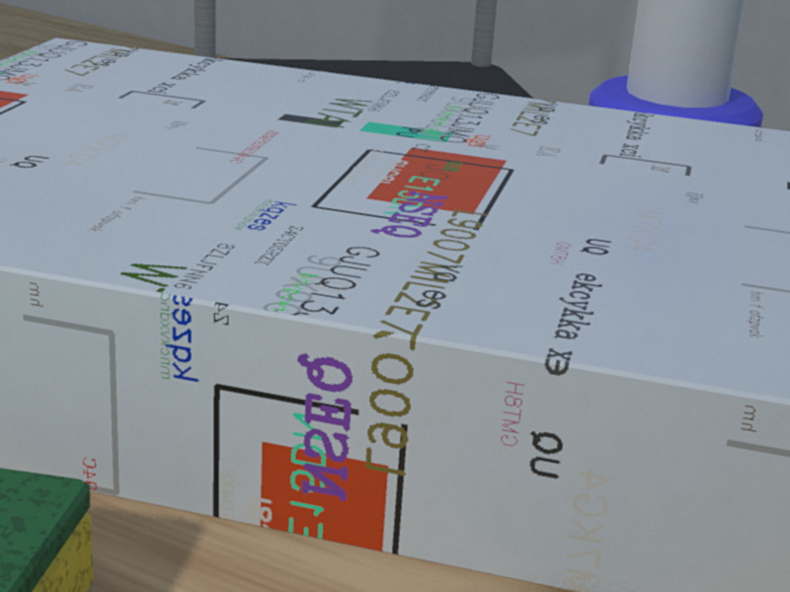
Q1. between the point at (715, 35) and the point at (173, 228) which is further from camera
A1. the point at (715, 35)

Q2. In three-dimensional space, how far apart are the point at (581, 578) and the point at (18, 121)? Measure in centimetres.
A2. about 20.9 cm

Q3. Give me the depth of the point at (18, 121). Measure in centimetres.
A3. about 37.1 cm

